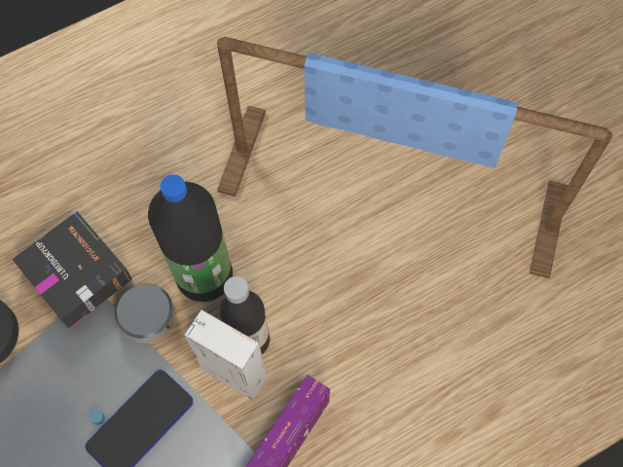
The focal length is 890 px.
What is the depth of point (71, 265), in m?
1.31
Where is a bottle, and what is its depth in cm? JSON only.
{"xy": [244, 311], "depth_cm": 114.5}
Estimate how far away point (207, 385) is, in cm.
128.8
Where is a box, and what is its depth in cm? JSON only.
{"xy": [72, 269], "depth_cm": 130.7}
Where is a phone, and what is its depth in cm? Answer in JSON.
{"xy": [140, 422], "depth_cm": 125.7}
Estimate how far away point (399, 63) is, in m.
1.50
